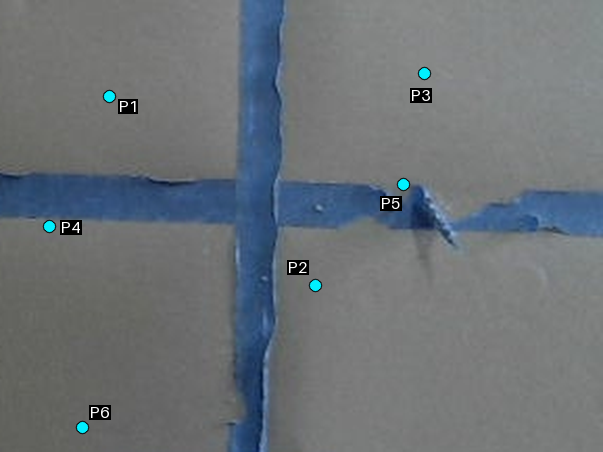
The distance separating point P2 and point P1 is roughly 2.4 inches.
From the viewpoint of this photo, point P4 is 8.1 inches away.
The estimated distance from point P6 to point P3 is 4.2 inches.
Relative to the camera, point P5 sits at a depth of 8.6 inches.
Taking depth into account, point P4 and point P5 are 3.1 inches apart.
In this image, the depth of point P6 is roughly 8.1 inches.
